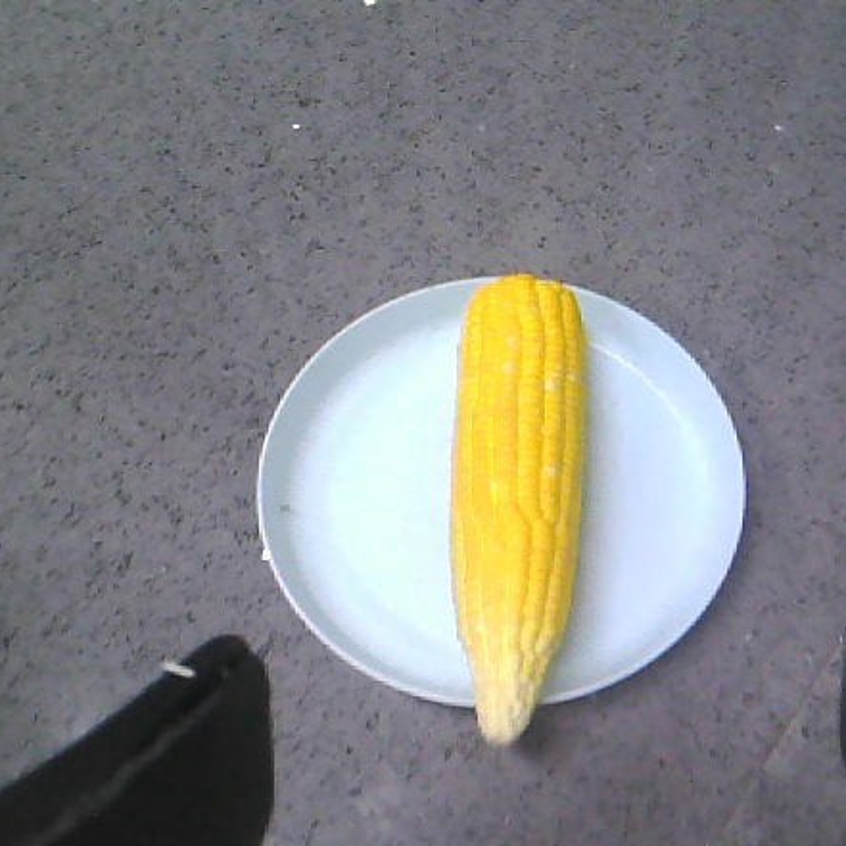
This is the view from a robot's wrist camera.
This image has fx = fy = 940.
- How far away is the corn at (518,449) from the hand's fingertips in cm? Number only.
= 21
- distance camera the plate at (355,455)
Report lengths in cm. Number only.
= 38
- Which way is the plate at (355,455) from the fingertips, left or right, and how far in cm? Number only. Use signs: + is left.
= +8
